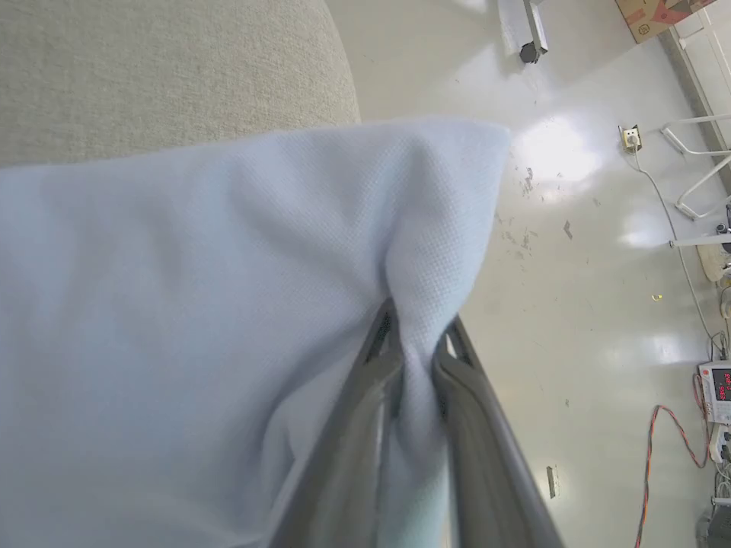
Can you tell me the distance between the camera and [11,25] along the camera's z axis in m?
0.159

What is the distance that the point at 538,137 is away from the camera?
1122 mm

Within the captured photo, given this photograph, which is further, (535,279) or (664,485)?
(664,485)

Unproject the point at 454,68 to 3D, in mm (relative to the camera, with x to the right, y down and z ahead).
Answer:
(230, -532, 946)

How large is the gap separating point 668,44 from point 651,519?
2628 millimetres

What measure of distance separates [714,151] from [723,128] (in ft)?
0.682

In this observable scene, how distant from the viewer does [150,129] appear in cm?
18.4

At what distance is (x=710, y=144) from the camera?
2.182 metres

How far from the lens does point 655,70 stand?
191.7 centimetres

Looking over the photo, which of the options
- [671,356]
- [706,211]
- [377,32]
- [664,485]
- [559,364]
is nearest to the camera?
[377,32]

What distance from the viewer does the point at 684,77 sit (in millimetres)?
2158

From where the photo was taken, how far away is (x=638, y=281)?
1324mm

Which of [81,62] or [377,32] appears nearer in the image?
[81,62]

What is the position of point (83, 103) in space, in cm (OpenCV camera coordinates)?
(-12.1, -7.3, 16.9)

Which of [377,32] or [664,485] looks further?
[664,485]

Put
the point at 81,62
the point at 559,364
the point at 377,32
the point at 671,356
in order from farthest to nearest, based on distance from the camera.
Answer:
the point at 671,356
the point at 559,364
the point at 377,32
the point at 81,62

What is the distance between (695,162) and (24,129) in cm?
279.5

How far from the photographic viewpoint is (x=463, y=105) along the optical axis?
94.4 cm

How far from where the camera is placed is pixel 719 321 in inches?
68.40

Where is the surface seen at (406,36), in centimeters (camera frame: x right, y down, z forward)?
(9.6, -55.7, 86.6)

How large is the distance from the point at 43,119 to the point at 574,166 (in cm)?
139.0

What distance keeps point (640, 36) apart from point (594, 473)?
216.4cm

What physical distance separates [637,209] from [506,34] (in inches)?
35.20
